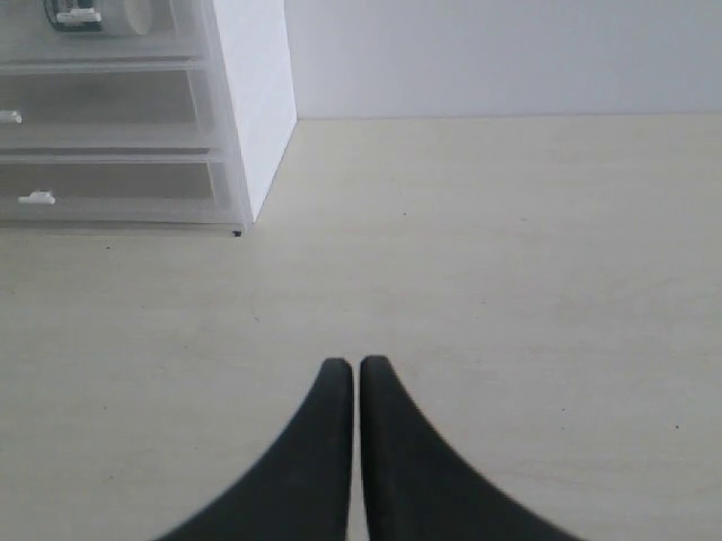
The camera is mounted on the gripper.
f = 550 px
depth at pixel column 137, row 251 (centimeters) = 47
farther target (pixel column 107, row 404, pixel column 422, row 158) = pixel column 422, row 158
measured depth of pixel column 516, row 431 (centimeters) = 32
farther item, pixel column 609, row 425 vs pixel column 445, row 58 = pixel column 445, row 58
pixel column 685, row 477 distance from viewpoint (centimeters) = 29
